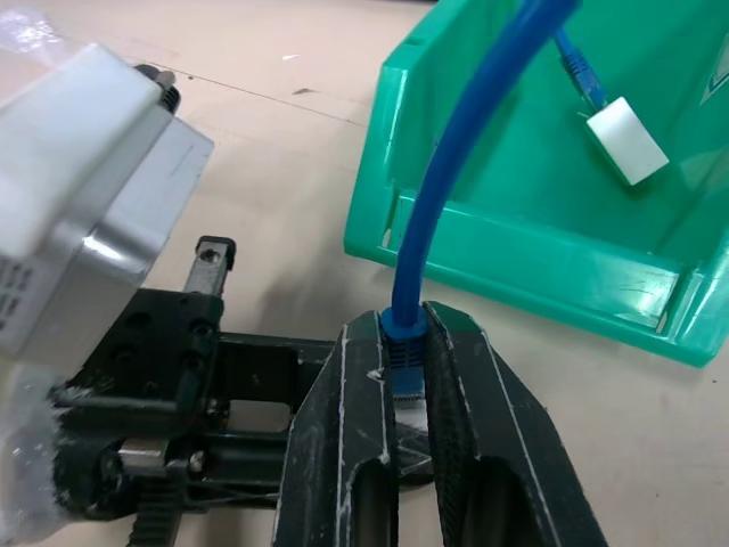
<question>Distance of the surface at x=52, y=145 from the lens? Report lengths in inches. Round it.</question>
<answer>approx. 3 inches</answer>
<question>how far the surface at x=50, y=507 from the surface at x=52, y=145
Report lengths in inches. Round it.</question>
<answer>approx. 3 inches</answer>
<question>What's the camera's distance to the surface at x=673, y=422? Report lengths in inches. Round it.</question>
<answer>approx. 6 inches</answer>
